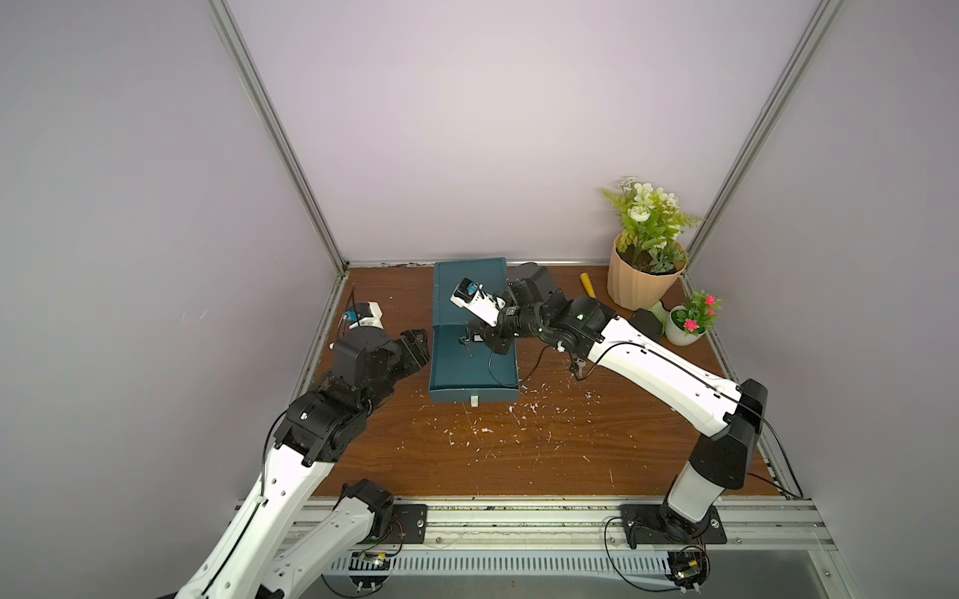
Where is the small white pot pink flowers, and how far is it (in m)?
(686, 324), 0.928 m
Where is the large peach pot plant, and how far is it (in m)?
(648, 258), 1.031 m
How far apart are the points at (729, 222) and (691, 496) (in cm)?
81.0
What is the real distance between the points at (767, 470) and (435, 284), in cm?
87.5
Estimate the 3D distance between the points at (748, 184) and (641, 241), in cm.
32.6
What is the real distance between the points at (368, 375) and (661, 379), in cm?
38.3
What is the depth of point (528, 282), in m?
0.53
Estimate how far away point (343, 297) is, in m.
1.18
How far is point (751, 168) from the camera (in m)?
0.95
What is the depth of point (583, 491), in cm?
79.4
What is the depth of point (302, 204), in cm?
104.3
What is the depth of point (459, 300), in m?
0.62
